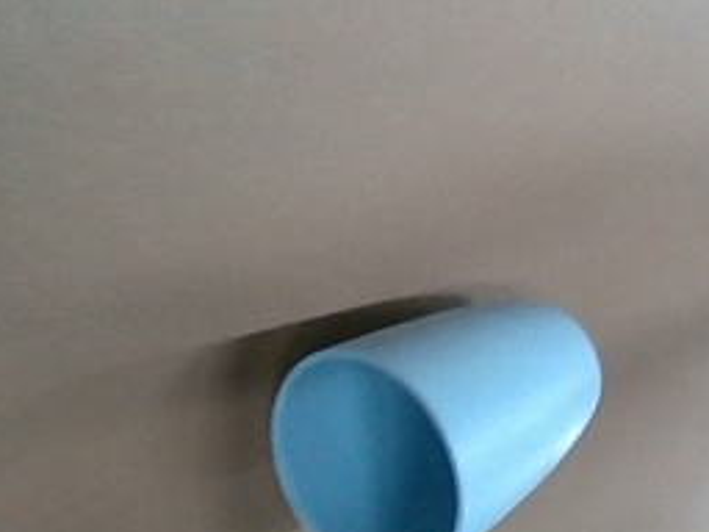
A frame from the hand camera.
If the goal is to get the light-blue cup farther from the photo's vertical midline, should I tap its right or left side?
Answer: left
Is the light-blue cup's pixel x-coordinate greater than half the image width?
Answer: yes
